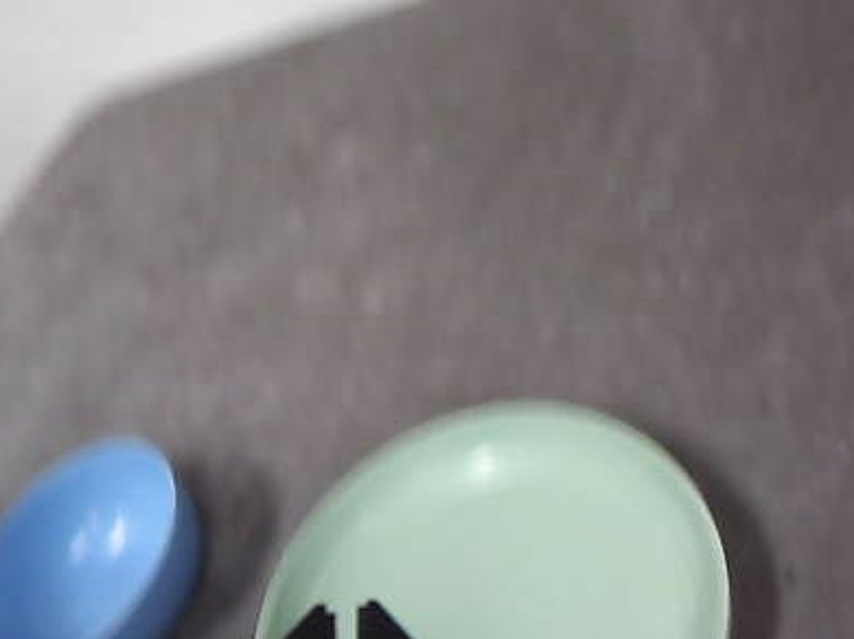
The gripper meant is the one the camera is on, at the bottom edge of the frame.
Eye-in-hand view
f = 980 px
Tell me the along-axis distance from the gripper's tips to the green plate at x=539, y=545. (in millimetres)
265 mm
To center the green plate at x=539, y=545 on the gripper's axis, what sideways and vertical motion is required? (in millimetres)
right 84 mm; down 138 mm
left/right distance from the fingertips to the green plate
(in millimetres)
right 84 mm
